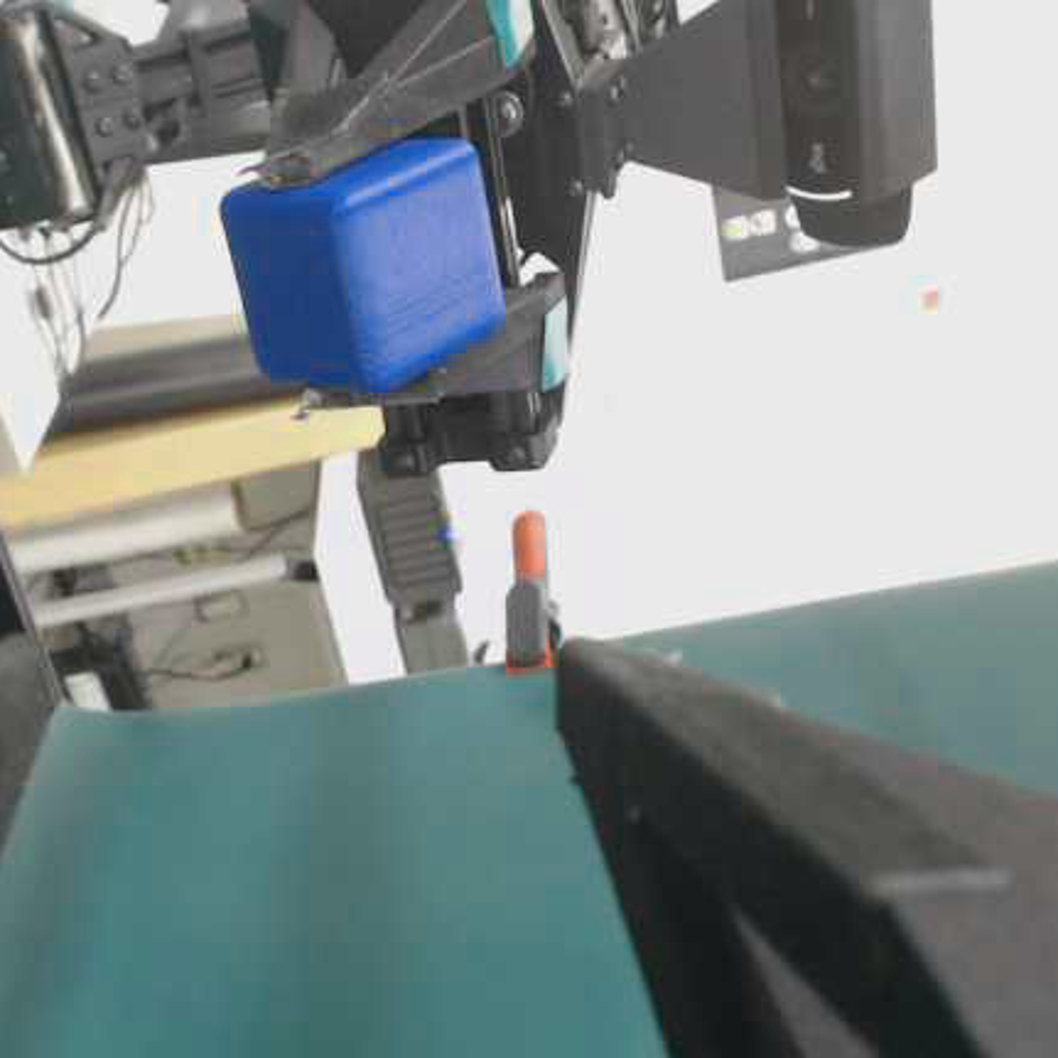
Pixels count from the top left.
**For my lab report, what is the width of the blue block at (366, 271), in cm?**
5.1

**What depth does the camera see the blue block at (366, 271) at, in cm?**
30.1

